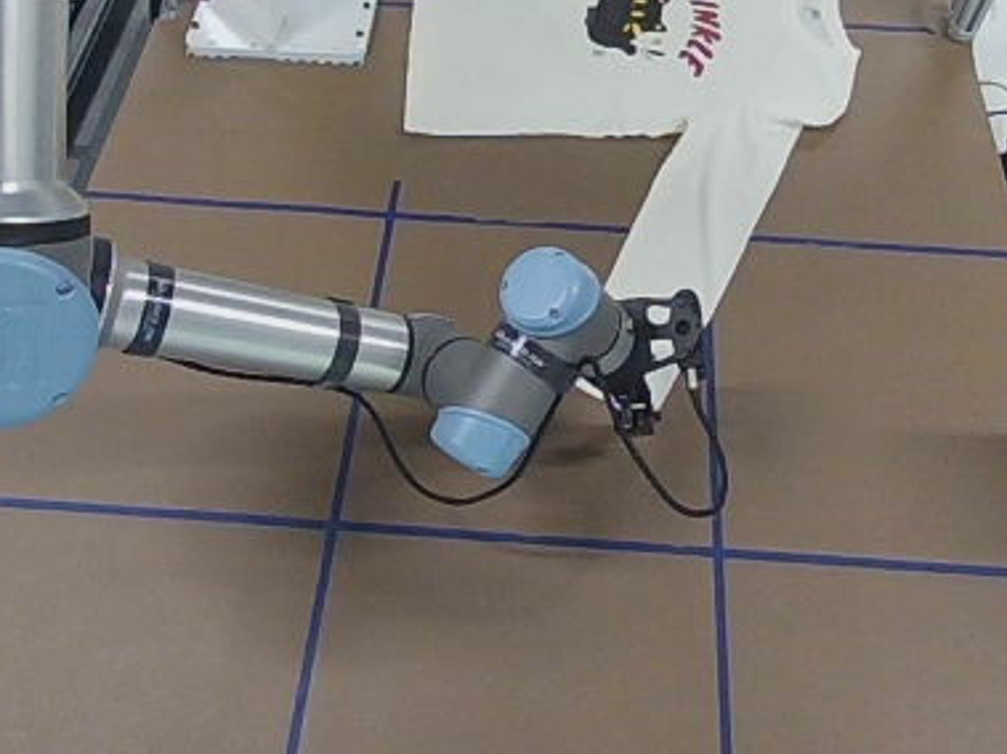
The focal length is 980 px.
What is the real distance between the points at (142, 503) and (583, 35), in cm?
86.4
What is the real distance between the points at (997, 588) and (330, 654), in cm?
66.6
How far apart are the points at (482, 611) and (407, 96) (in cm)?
71.0
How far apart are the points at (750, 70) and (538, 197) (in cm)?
38.3
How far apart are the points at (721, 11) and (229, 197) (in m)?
0.762
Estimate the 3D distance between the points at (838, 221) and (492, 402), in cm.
64.1
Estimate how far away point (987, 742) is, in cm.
90.8
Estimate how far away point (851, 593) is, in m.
0.983
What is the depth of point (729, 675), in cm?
94.0
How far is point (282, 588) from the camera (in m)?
0.986
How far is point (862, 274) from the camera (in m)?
1.210
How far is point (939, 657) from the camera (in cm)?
94.9
